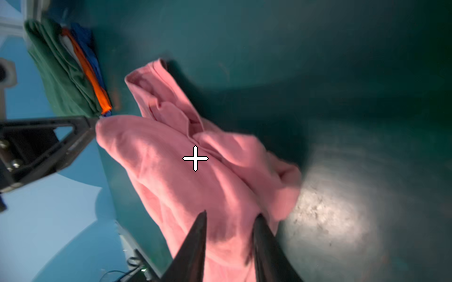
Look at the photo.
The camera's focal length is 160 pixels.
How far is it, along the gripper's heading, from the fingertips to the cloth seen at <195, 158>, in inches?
1.7
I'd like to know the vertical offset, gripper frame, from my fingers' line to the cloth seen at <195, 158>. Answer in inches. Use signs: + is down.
-0.5
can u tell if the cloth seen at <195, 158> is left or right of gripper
left
